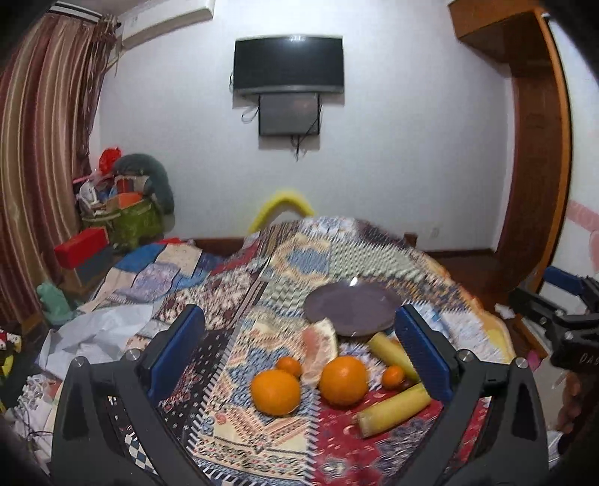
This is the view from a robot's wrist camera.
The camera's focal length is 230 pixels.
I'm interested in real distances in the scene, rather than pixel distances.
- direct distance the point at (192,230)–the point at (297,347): 1.59 m
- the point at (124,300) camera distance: 0.59 m
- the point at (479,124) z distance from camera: 1.33 m
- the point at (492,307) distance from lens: 1.16 m
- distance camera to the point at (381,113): 1.36 m
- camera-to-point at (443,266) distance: 1.69 m
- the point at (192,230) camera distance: 1.67 m
